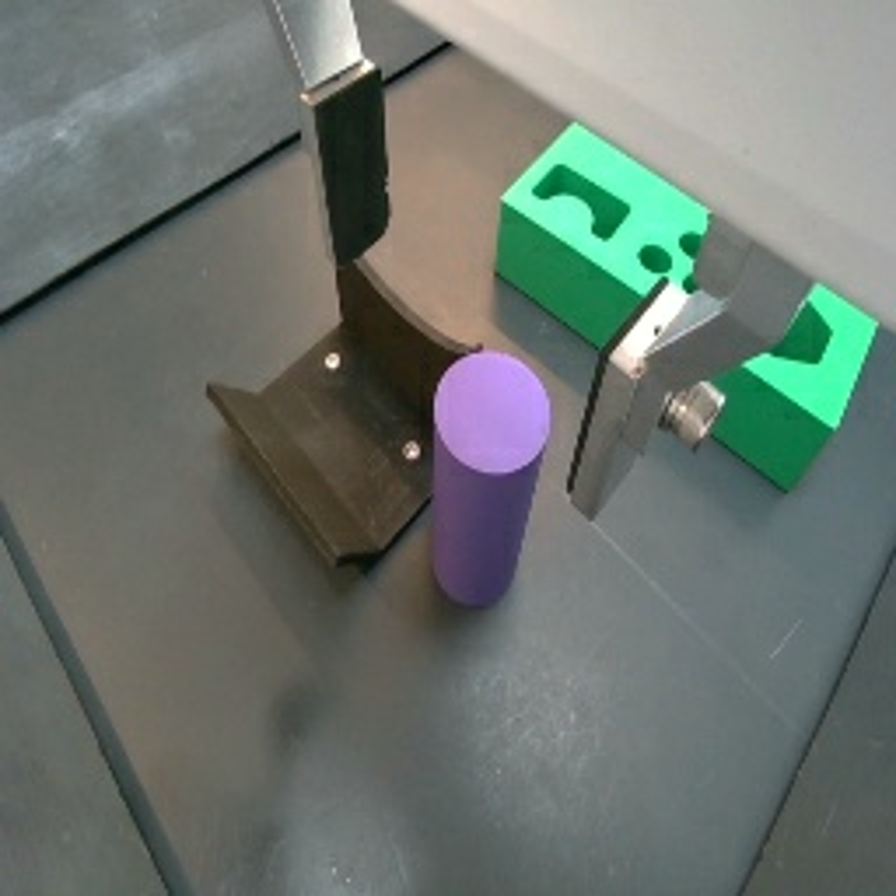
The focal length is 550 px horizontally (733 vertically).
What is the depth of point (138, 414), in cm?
35.2
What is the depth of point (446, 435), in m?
0.226
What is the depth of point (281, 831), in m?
0.250
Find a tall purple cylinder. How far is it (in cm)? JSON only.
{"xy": [491, 414], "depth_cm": 23.1}
